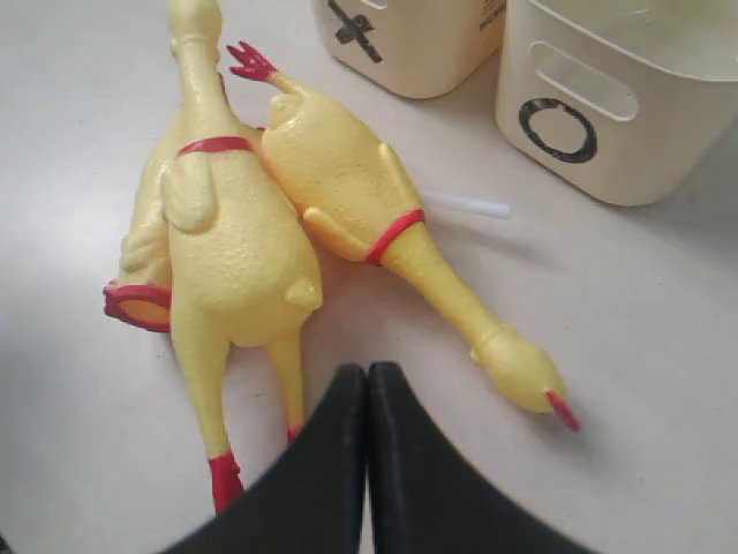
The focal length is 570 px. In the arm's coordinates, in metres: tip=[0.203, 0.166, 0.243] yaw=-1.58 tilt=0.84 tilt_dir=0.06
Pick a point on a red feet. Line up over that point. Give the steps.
Red feet: at (257, 68)
Spot straight below the gripper: (390, 499)
Error right in the picture ≈ -0.102 m
Error up in the picture ≈ 0.312 m
Picture right, in the arm's axes = (cos(yaw), sin(yaw)) = (cos(-1.58), sin(-1.58)) = (-0.009, -1.000)
Picture up, in the arm's axes = (-sin(yaw), cos(yaw)) = (1.000, -0.009)
Move = error right × picture right + error up × picture up = -0.102 × (-0.009, -1.000) + 0.312 × (1.000, -0.009) = (0.313, 0.099) m
New position = tip + move = (0.203, 0.166) + (0.313, 0.099) = (0.516, 0.265) m
Distance to move = √(0.313² + 0.099²) = 0.328 m
Lined up before moving (within 0.02 m)? 0.328 ≥ 0.02, so no
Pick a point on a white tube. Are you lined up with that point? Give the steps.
White tube: at (454, 202)
Spot straight below the gripper: (390, 499)
Error right in the picture ≈ 0.053 m
Error up in the picture ≈ 0.213 m
Picture right, in the arm's axes = (cos(yaw), sin(yaw)) = (cos(-1.58), sin(-1.58)) = (-0.009, -1.000)
Picture up, in the arm's axes = (-sin(yaw), cos(yaw)) = (1.000, -0.009)
Move = error right × picture right + error up × picture up = 0.053 × (-0.009, -1.000) + 0.213 × (1.000, -0.009) = (0.213, -0.055) m
New position = tip + move = (0.203, 0.166) + (0.213, -0.055) = (0.416, 0.111) m
Distance to move = √(0.213² + (-0.055)²) = 0.220 m
Lined up (within 0.02 m)? 0.220 ≥ 0.02, so no
